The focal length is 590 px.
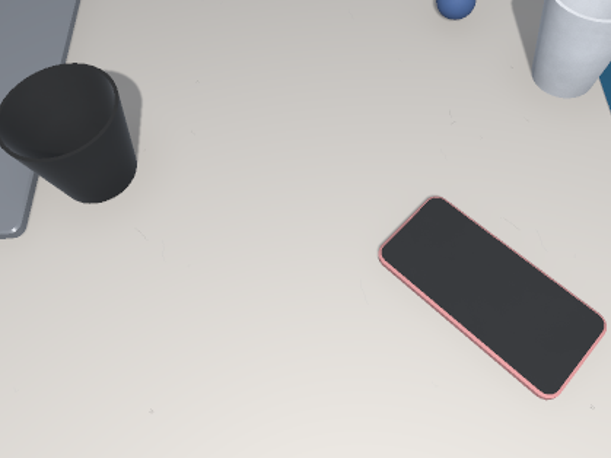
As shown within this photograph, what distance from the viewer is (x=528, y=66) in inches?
20.16

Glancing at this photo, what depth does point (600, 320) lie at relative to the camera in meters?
0.402

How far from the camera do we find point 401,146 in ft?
1.592

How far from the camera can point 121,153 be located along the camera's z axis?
45.1 cm

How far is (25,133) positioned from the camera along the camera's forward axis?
45.2 centimetres

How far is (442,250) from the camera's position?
43.3 centimetres

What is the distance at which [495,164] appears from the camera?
471mm

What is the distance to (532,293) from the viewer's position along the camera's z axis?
16.28 inches
